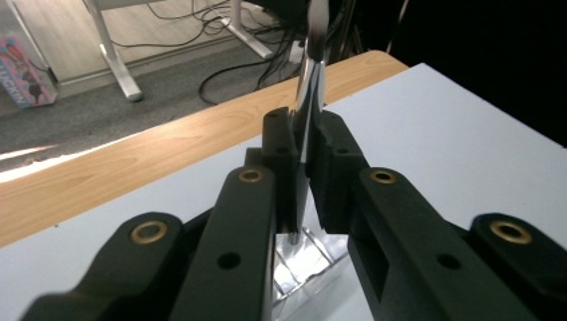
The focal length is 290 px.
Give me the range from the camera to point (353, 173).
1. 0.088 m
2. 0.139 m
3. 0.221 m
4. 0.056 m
1
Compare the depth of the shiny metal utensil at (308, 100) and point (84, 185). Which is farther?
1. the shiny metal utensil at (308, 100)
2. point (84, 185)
2
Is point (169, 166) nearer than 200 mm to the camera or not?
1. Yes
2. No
2
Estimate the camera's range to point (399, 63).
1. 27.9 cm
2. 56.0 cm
2
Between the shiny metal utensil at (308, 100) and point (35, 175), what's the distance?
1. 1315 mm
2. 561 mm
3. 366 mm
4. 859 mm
3
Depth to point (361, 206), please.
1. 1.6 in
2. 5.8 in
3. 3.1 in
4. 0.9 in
3
